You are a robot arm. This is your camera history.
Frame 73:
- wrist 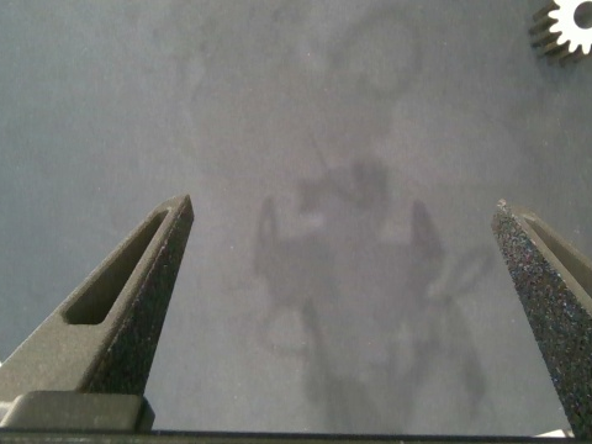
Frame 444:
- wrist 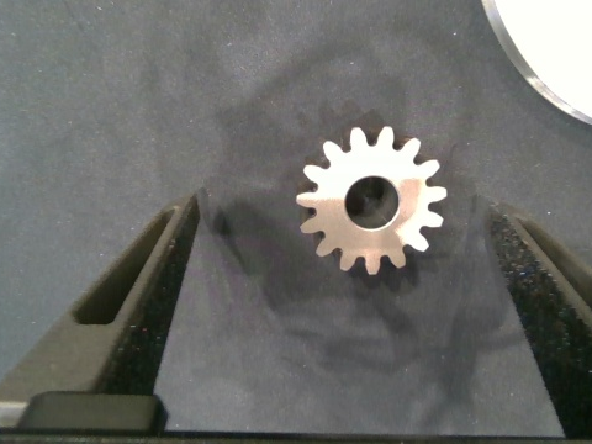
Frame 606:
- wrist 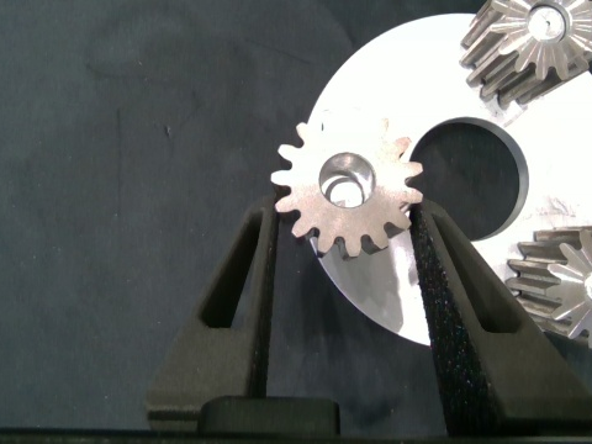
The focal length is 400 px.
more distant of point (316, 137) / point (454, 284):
Point (316, 137).
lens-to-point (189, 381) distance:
6.8cm.
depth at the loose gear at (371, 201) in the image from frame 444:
12.4cm.
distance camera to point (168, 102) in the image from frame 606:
17.0cm.
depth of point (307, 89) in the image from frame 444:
12.8cm.
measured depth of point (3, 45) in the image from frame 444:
12.5cm.
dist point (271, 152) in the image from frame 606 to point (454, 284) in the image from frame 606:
10.3cm.
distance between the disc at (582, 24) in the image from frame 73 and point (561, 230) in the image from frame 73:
12.8cm.
